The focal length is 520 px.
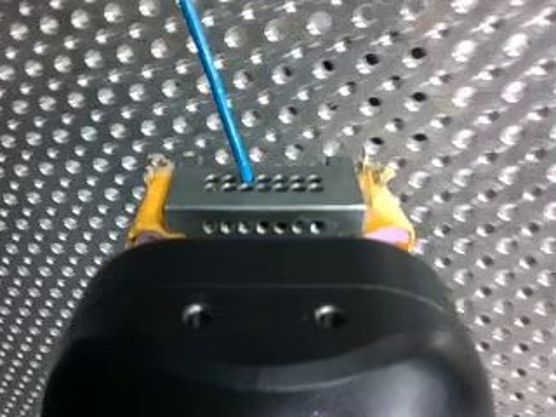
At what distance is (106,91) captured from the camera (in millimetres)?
281

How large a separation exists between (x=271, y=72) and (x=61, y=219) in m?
0.18

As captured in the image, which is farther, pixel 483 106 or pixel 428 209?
pixel 428 209

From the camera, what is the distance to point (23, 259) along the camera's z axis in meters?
0.37

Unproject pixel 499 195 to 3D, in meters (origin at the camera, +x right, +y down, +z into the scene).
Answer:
(0.106, -0.006, 0.257)

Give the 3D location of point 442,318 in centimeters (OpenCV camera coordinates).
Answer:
(2.3, 1.6, 7.5)

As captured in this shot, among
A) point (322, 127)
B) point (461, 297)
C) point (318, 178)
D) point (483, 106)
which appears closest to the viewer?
point (318, 178)

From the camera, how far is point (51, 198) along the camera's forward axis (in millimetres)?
331

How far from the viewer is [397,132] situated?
0.830ft

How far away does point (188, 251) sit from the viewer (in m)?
0.08

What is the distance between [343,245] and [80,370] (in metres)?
0.04

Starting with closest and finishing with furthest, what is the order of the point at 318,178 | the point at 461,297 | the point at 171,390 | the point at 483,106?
the point at 171,390
the point at 318,178
the point at 483,106
the point at 461,297

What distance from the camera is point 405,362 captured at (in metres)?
0.07

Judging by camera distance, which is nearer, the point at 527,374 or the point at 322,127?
the point at 322,127

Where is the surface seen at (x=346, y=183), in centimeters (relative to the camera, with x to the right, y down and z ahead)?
(1.5, -0.6, 11.7)

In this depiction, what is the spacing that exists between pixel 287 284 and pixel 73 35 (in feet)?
0.79

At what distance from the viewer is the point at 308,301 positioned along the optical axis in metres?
0.07

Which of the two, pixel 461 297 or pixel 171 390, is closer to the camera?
pixel 171 390

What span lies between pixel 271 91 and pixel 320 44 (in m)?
0.03

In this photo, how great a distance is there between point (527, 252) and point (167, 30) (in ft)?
0.69

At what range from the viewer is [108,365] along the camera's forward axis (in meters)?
0.07

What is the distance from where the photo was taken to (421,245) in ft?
0.93

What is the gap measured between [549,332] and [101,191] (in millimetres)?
269
